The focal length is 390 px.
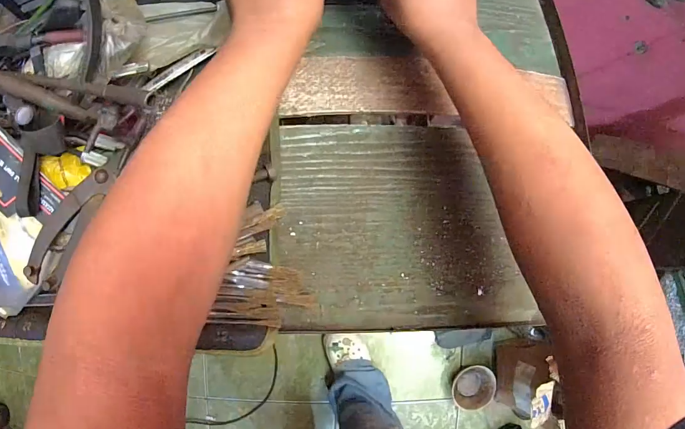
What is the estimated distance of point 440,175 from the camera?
1.258ft

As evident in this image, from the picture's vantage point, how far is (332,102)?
0.386 meters

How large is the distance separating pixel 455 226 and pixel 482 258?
0.138ft

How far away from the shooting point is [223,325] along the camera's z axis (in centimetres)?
32.3

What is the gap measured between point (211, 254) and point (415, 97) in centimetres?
27.8

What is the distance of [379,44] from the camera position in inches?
15.42

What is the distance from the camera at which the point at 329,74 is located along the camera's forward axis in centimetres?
38.7

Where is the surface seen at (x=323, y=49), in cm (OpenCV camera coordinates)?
(-1.9, -17.9, 39.0)

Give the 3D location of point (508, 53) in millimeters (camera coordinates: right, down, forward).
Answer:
(198, -198, 403)

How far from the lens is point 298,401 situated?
1.050 m

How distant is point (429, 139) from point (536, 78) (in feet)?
0.575

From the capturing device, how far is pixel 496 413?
3.454ft

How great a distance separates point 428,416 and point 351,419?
0.408m

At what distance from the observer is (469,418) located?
1.061m

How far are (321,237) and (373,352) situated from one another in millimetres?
822

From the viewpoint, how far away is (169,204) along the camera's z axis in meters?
0.188

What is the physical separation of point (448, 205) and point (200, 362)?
951mm

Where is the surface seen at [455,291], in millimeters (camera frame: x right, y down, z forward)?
(112, 73, 364)
